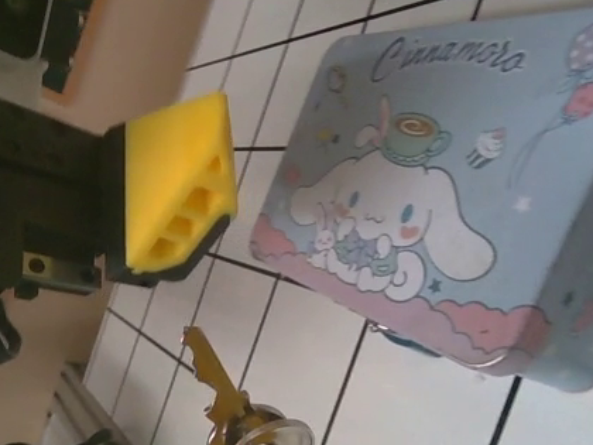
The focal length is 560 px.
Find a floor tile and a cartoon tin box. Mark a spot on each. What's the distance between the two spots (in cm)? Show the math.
Floor tile: pixel (417, 418), depth ≈ 29.0 cm
Cartoon tin box: pixel (483, 185), depth ≈ 20.4 cm
Offset across the image ≈ 10.3 cm
Depth offset = 29.0 − 20.4 = 8.6 cm
Distance = √(offset across the image² + depth offset²) = √(10.3² + 8.6²) = 13.4 cm
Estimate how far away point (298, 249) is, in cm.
28.4
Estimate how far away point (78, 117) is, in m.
0.681
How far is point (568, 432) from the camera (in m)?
0.230
